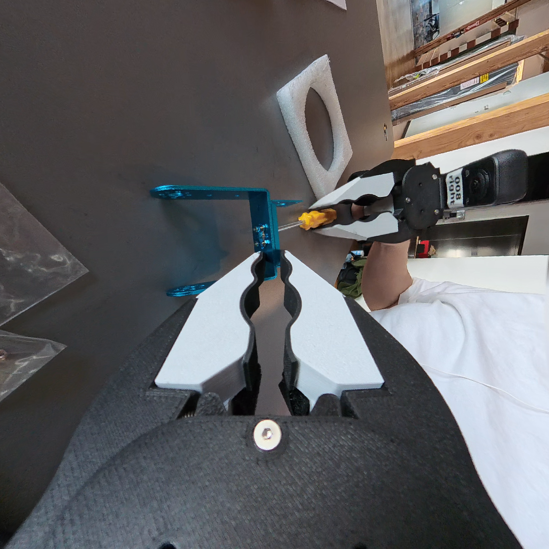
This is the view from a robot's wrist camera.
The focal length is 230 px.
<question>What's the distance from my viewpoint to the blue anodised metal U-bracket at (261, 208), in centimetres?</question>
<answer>It's 14.7 centimetres away.</answer>
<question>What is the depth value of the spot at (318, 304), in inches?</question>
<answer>3.6 inches from the camera.</answer>
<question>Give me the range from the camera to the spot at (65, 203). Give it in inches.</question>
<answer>3.9 inches from the camera.</answer>
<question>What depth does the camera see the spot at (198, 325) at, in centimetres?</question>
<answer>Approximately 8.3 centimetres.</answer>
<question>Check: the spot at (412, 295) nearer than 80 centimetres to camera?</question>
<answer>Yes.</answer>
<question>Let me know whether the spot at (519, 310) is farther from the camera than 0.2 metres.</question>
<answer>Yes.</answer>
